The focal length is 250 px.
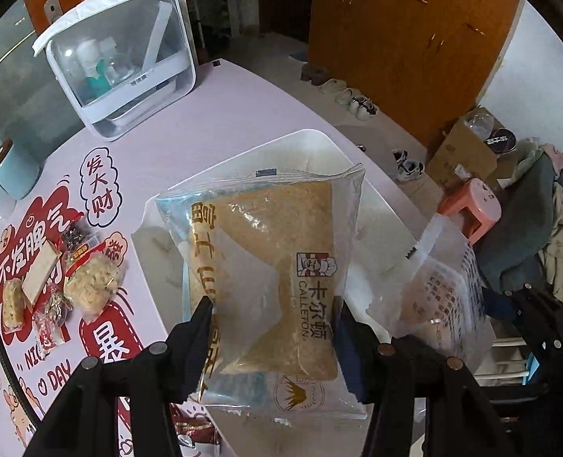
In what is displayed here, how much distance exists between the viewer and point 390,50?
114.3 centimetres

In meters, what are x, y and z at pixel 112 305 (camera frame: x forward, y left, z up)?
(0.257, 0.225, -0.101)

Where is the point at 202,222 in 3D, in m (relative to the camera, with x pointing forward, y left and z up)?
(0.121, 0.040, 0.003)

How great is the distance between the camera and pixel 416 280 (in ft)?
0.371

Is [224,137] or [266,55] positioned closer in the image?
[224,137]

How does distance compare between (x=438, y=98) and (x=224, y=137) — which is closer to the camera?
(x=224, y=137)

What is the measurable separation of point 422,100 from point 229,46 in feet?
6.683

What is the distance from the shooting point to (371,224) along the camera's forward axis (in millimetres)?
269

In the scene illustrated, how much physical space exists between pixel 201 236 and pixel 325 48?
205.1cm

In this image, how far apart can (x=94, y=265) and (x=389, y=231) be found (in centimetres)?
36.5

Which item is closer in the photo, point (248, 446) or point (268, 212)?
point (268, 212)

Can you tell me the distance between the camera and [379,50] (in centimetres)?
120.9

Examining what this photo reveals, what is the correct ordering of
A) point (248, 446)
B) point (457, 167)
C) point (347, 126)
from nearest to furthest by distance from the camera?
point (248, 446) → point (347, 126) → point (457, 167)

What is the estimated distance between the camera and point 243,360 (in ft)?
0.313

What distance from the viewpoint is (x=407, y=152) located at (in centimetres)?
139.8

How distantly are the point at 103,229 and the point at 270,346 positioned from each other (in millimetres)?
346

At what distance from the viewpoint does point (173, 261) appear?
28.1cm

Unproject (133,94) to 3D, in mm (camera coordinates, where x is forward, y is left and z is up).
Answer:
(338, 265, 251)

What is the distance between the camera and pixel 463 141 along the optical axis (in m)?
0.979

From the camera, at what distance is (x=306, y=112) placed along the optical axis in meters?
0.423

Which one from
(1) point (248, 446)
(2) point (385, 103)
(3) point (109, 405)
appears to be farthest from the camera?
(2) point (385, 103)

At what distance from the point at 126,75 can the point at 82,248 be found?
32.1cm
